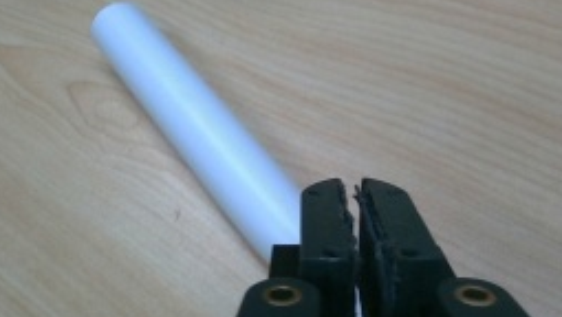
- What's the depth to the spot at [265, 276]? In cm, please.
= 16.0
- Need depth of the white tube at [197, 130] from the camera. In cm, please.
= 17.5
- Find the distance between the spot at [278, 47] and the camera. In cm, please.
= 21.4
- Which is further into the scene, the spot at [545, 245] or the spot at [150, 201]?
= spot at [150, 201]
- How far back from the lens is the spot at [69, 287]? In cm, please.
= 17.2
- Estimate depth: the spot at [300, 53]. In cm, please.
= 21.0
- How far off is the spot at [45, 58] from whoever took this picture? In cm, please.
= 23.7
